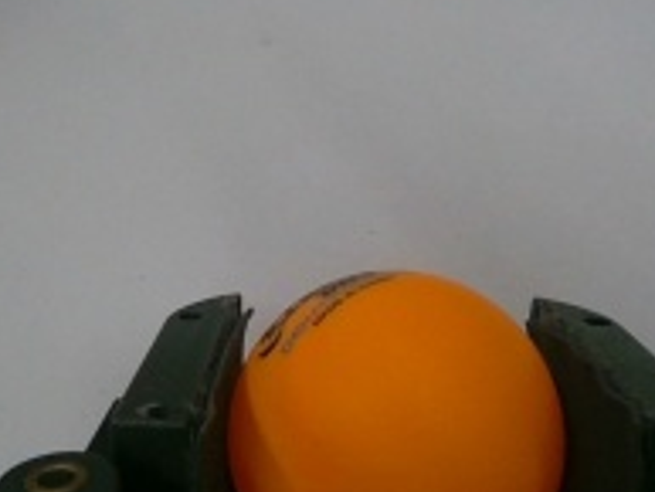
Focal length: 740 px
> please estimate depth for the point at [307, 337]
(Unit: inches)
Roughly 2.6 inches.
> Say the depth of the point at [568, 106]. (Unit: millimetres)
About 145 millimetres from the camera.
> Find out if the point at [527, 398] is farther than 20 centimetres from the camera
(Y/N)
N
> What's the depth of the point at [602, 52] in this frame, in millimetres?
153 millimetres.
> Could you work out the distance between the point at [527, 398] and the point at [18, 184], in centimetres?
About 10.9 centimetres, straight-line.
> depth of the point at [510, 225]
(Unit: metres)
About 0.130 metres from the camera.
